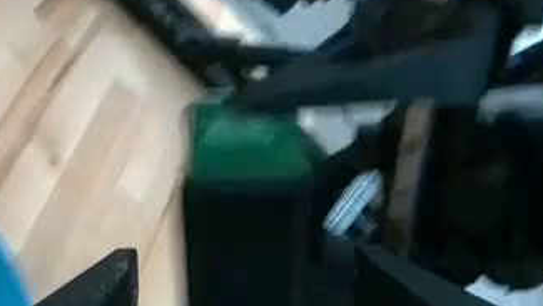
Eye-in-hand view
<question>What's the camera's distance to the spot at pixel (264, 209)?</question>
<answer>4.3 inches.</answer>
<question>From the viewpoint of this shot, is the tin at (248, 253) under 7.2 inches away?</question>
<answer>Yes.</answer>
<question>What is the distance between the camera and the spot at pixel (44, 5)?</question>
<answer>17.6 inches.</answer>
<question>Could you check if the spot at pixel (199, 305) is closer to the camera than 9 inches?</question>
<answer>Yes.</answer>
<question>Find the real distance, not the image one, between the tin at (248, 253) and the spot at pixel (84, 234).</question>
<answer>11.6 inches.</answer>
